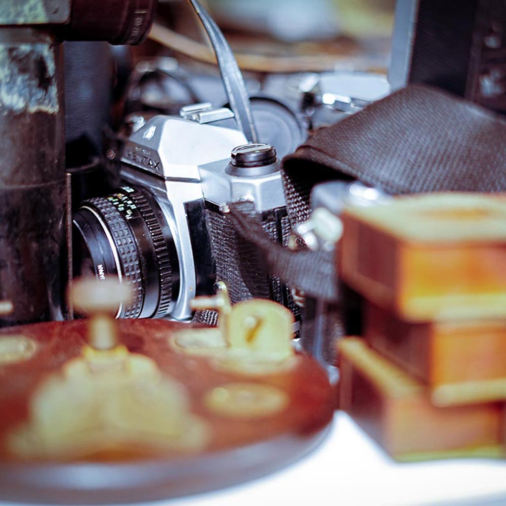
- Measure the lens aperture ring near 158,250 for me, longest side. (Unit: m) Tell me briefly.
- About 0.061 metres.
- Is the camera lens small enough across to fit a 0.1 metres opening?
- Yep.
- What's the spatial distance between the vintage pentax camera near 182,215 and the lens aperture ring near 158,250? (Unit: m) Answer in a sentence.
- That's roughly 0.021 metres.
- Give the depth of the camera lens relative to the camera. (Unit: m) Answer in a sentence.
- I'd say 0.526 metres.
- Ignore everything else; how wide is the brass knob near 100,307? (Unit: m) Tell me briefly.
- Just about 0.025 metres.
